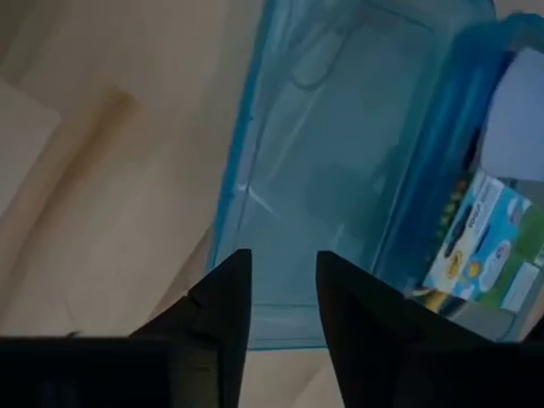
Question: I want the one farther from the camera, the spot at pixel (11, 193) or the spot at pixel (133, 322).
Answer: the spot at pixel (133, 322)

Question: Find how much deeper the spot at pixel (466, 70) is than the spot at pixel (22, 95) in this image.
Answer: 2.8 inches

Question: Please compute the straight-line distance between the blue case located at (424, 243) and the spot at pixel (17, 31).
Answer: 8.9 inches

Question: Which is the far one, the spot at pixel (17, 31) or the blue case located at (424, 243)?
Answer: the blue case located at (424, 243)

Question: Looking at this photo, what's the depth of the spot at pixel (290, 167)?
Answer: 8.3 inches

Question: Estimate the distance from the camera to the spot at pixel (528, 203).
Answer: 9.0 inches

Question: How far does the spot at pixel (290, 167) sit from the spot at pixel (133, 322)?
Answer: 5.0 inches

